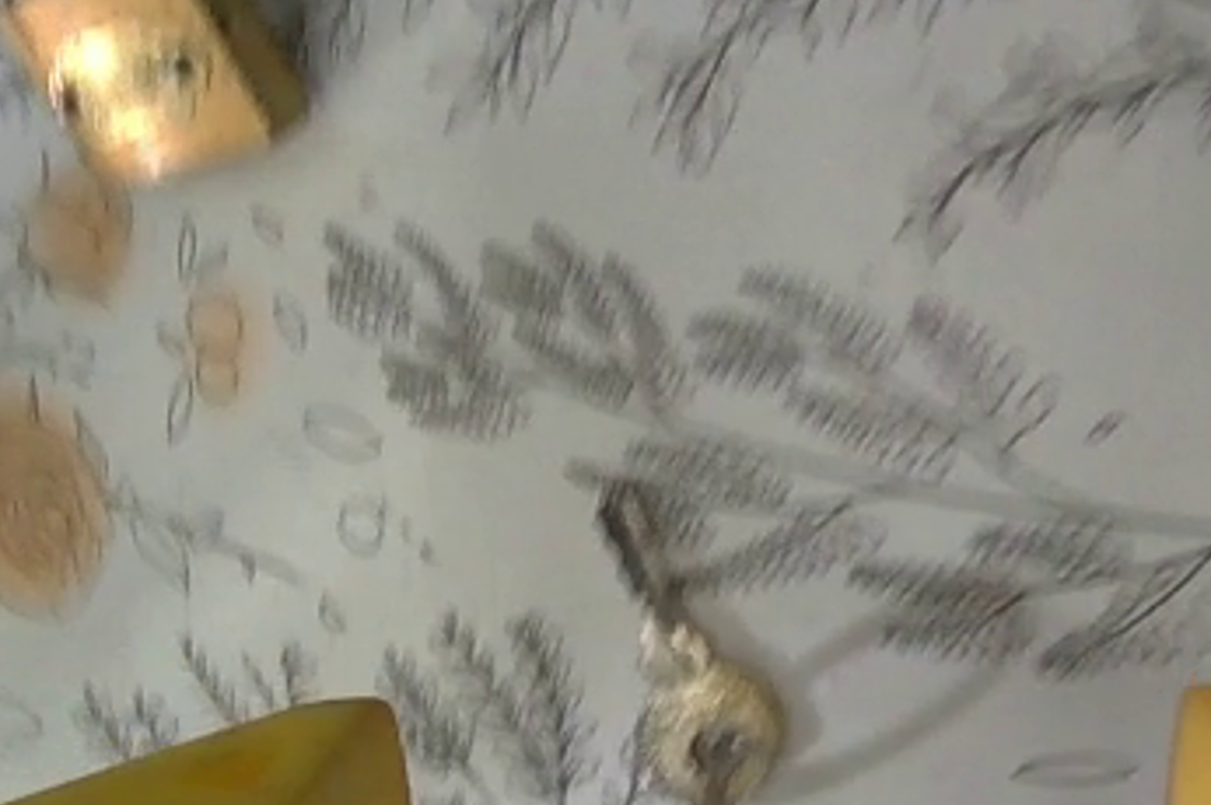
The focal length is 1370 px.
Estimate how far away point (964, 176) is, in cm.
13.4
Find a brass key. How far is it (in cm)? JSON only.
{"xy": [712, 729], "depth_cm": 14.5}
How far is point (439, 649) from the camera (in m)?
0.158
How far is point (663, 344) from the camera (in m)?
0.146
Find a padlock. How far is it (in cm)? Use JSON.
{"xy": [145, 47], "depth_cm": 14.9}
